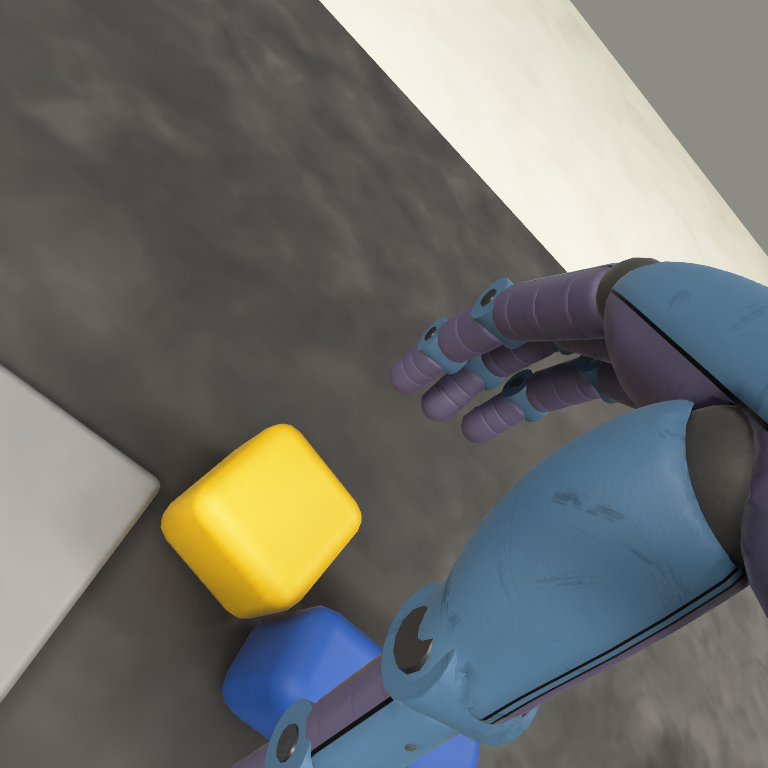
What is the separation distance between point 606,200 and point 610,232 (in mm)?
207

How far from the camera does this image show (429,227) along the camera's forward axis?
0.401 metres

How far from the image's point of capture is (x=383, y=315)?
340mm

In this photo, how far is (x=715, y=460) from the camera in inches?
3.07

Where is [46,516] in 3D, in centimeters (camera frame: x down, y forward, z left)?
(4.2, 19.3, 10.7)

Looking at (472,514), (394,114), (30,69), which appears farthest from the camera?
(394,114)

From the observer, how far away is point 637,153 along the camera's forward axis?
3.275 metres

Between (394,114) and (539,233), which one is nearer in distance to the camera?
(394,114)

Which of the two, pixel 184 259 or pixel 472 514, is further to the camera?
pixel 472 514

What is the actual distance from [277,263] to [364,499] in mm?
125

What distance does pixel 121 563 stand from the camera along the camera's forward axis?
0.686ft

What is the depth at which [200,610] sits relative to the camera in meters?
0.219

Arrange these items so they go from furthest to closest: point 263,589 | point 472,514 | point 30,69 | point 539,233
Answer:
point 539,233, point 472,514, point 30,69, point 263,589

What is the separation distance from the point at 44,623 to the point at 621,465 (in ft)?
0.584

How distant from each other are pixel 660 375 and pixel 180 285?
0.219 meters

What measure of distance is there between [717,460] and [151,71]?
32.1cm

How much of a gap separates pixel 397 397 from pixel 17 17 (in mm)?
244

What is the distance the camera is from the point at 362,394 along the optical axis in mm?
308

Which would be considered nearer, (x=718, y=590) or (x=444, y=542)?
(x=718, y=590)

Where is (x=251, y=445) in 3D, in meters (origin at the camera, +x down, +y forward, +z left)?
(0.022, 0.213, 0.047)

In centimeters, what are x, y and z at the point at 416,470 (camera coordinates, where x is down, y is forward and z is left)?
(4.4, 31.1, -1.7)

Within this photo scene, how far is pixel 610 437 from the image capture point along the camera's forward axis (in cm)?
8.7

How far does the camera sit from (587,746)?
1.023ft
